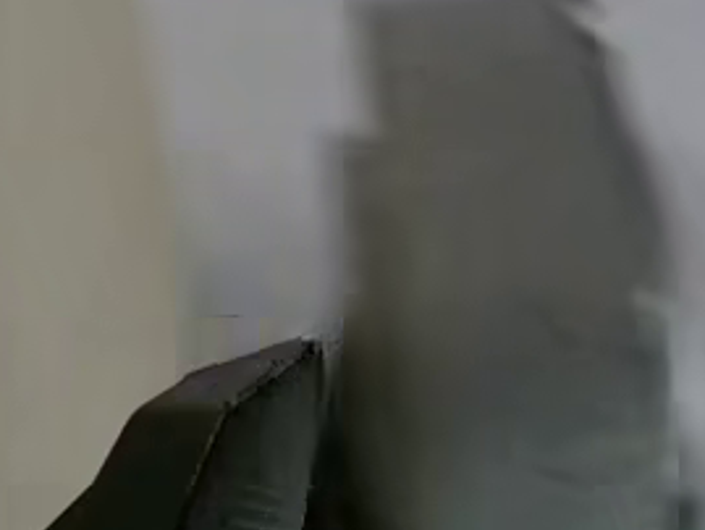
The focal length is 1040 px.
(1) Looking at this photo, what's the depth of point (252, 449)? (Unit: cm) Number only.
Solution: 8
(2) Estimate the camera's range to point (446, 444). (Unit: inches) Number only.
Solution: 4
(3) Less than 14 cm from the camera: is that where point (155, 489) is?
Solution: yep
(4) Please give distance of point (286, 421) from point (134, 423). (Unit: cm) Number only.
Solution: 2
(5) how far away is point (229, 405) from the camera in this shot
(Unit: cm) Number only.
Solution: 8
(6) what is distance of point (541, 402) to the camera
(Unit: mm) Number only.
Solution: 105
